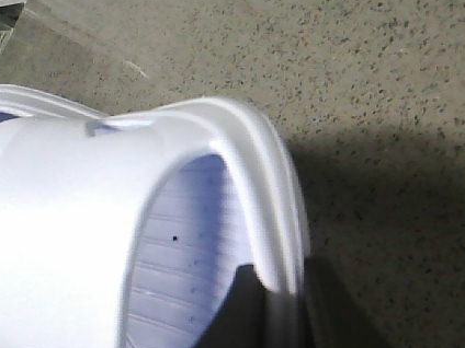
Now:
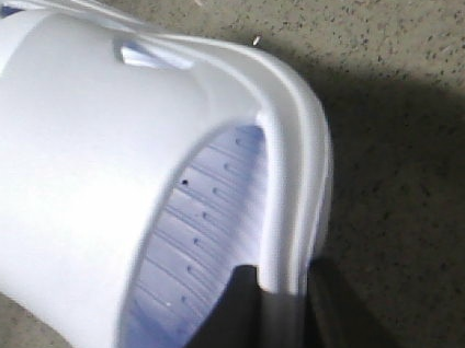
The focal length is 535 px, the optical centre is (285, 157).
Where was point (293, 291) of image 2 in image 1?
moved
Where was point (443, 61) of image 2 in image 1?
[365, 105]
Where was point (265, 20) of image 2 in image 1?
[210, 80]
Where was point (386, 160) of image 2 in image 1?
[323, 193]
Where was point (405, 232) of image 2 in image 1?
[344, 254]
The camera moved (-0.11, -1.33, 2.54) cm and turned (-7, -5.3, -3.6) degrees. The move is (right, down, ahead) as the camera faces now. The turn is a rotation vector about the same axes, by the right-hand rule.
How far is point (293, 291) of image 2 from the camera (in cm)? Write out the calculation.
In image 1: it moved, so can't triangulate
Estimated depth ≈ 10.3 cm
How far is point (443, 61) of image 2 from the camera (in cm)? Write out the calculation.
In image 1: (365, 105)
Lens distortion: small
With the camera's turn undone = (365, 105) rotated by (7, 5.3, 3.6) degrees = (424, 43)
Shift in x = 424 - 443 = -19 px
Pixels from centre = 424 - 285 = 139 px
Depth = (focal length * move right - pixels from centre * move ahead) / shift = (535 * (-0.11) - 139 * 2.54) / (-19) = (-58.85 - 353.06) / (-19) = -411.91 / (-19) = 21.7 cm
